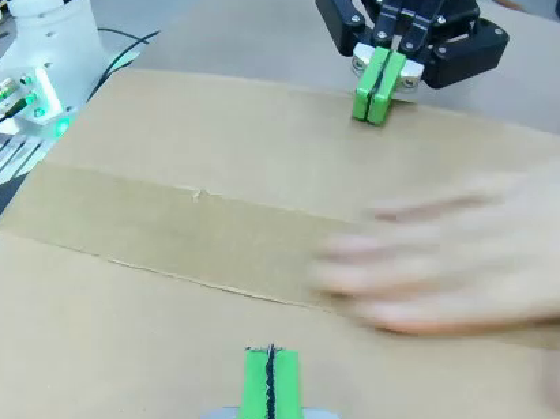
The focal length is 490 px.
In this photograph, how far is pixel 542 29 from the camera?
0.596m

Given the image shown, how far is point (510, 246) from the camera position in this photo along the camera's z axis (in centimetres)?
18.5

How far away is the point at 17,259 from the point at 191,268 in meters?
0.077

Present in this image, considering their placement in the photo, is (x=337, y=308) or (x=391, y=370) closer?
(x=391, y=370)

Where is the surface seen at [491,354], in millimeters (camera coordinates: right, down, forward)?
(83, 55, 176)

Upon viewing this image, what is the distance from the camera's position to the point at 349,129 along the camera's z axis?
0.258 metres

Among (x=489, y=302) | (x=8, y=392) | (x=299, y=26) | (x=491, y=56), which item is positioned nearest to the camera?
(x=8, y=392)

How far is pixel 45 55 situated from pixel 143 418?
592 millimetres

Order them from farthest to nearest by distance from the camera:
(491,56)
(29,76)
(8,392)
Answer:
(29,76) → (491,56) → (8,392)

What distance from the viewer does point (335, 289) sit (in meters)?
0.192

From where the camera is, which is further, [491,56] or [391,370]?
[491,56]

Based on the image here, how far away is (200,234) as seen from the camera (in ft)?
0.655

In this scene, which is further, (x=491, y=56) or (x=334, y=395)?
(x=491, y=56)

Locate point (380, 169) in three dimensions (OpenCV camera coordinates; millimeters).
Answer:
(49, -20, 239)

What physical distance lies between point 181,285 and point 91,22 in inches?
22.85

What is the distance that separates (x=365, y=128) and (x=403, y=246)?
0.084 metres

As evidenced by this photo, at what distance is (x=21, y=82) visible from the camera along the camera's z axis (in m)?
0.625

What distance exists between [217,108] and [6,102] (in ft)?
1.691

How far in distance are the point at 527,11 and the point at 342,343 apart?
3241mm

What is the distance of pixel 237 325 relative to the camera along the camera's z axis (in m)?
0.171

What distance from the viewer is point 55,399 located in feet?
0.482

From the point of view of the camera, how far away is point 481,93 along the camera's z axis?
469 millimetres

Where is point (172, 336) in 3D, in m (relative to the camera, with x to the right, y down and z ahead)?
(-0.037, 0.044, 0.166)
